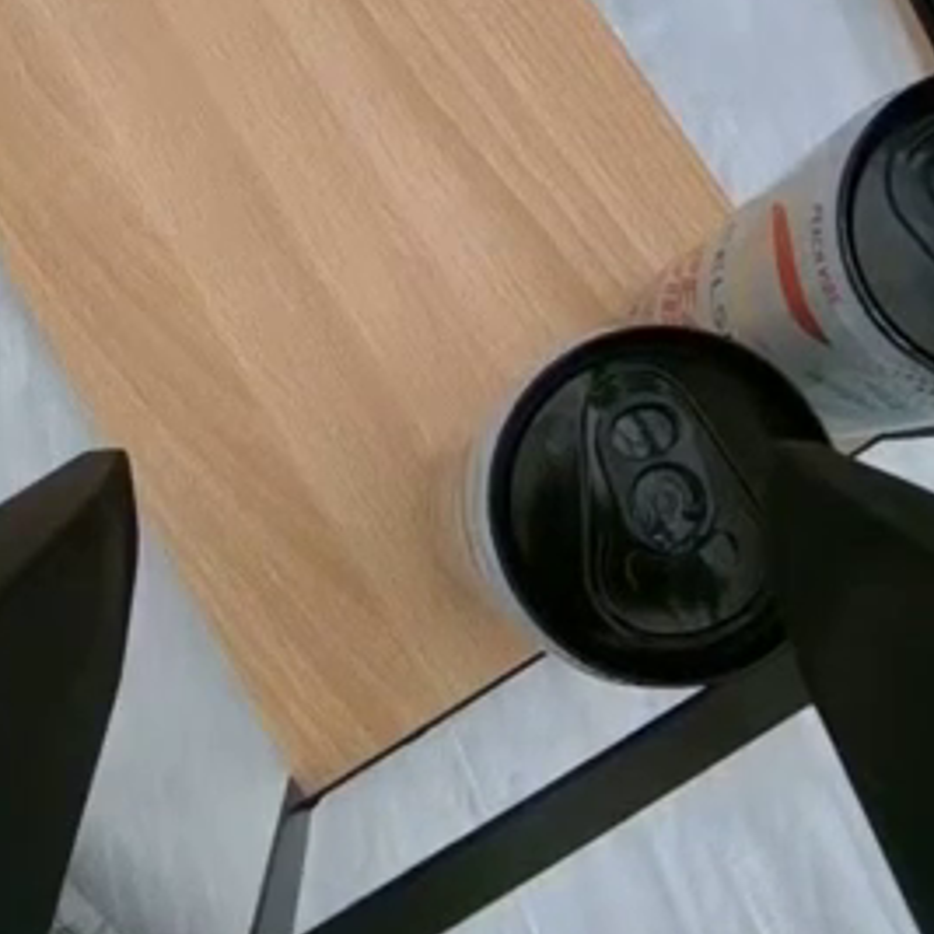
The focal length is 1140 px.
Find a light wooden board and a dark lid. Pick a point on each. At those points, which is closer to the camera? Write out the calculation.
Light wooden board: at (313, 145), depth ≈ 34.4 cm
Dark lid: at (645, 428), depth ≈ 17.3 cm
Depths: 17.3 < 34.4
Closer: dark lid
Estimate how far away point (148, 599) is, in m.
0.364
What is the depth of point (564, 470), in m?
0.172
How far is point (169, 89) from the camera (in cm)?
34.8
